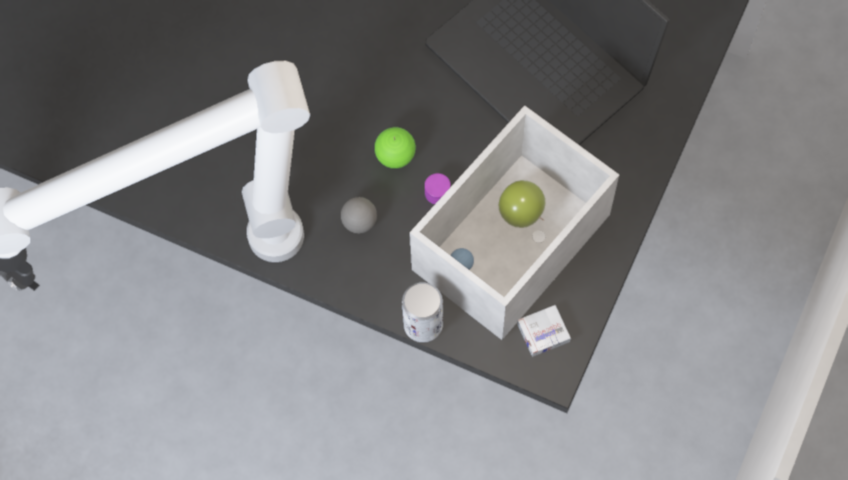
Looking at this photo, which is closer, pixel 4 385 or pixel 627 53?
pixel 627 53

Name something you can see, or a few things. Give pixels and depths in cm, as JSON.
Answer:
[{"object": "ball", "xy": [358, 215], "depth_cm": 285.1}, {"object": "box", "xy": [543, 330], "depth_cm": 281.0}]

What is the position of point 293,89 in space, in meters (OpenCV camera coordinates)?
(-0.189, -0.218, 2.408)

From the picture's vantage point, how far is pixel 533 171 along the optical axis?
2940 millimetres

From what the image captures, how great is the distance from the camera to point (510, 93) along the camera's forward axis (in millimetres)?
2988

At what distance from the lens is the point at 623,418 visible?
3.56 m

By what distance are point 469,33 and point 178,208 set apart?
61.7 centimetres

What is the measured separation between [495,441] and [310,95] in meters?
0.95

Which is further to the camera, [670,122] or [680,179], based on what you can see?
[680,179]

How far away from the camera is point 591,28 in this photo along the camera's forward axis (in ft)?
9.86

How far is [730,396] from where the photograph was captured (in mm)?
3576

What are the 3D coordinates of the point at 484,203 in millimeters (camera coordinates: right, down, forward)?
(106, -64, 2918)

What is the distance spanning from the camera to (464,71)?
3.01 metres

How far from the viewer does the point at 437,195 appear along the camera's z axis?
2.89 meters

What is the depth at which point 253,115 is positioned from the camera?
2.42 m

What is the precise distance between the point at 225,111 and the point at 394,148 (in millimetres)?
520

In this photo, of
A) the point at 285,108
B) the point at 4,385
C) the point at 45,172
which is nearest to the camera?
the point at 285,108

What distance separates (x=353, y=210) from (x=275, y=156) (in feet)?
1.09
